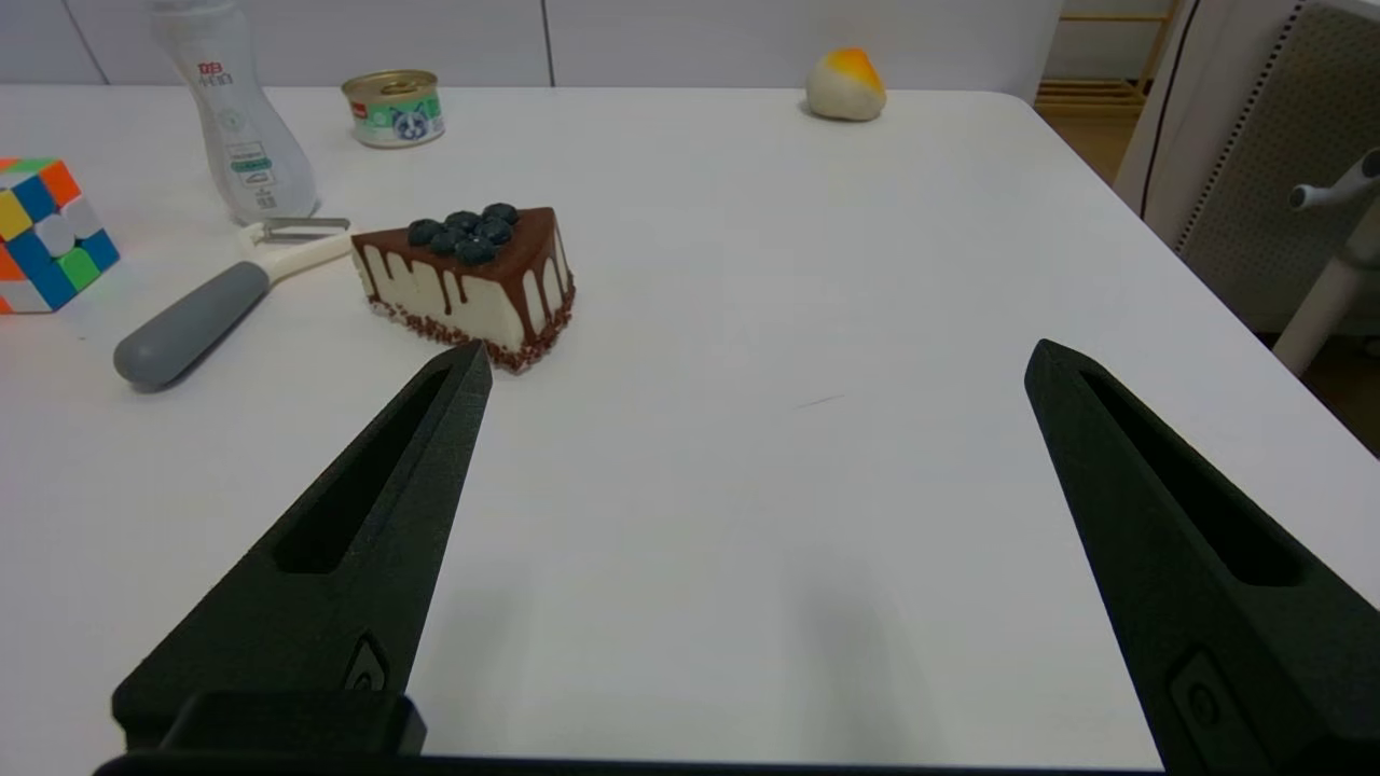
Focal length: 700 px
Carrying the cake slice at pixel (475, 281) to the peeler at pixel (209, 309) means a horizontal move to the left in the frame.
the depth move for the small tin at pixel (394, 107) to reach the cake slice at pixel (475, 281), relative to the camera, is closer
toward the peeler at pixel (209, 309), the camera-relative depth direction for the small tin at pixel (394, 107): closer
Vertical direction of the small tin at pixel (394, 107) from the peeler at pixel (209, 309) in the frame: up
